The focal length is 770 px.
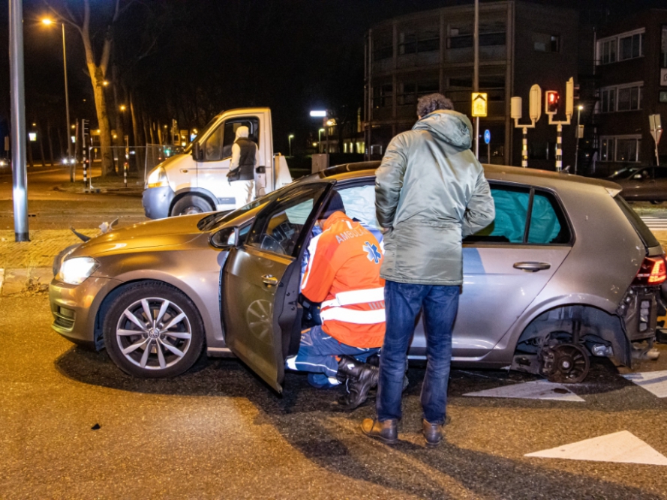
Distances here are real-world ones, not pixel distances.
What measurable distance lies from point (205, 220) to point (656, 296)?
11.6 feet

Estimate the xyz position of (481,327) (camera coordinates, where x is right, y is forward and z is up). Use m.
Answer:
(1.02, 5.30, -0.53)

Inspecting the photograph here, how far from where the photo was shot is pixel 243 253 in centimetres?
523

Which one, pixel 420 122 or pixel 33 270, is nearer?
pixel 420 122

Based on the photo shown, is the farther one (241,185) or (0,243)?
(241,185)

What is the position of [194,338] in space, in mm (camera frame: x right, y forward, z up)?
(-1002, 5568, -639)

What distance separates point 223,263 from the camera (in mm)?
5479

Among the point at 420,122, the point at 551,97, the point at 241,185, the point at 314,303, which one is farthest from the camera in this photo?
the point at 551,97

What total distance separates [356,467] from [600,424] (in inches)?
67.6

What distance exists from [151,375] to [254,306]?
124cm

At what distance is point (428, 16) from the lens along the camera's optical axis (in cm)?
5167

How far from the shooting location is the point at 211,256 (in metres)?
5.57

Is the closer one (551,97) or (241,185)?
(241,185)

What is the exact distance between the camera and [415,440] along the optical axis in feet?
14.9

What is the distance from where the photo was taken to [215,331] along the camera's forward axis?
5543 millimetres

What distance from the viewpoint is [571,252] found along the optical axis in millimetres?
5319

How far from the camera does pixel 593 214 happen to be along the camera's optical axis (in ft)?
17.7

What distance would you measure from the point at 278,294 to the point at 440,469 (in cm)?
136

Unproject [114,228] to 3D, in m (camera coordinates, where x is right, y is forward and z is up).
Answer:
(-1.88, 6.64, 0.19)

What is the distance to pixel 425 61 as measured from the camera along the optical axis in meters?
52.1

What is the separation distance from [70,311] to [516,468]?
11.2ft

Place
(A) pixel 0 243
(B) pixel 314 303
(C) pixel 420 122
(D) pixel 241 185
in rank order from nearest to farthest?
(C) pixel 420 122 < (B) pixel 314 303 < (A) pixel 0 243 < (D) pixel 241 185

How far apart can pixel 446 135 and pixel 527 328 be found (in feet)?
6.56
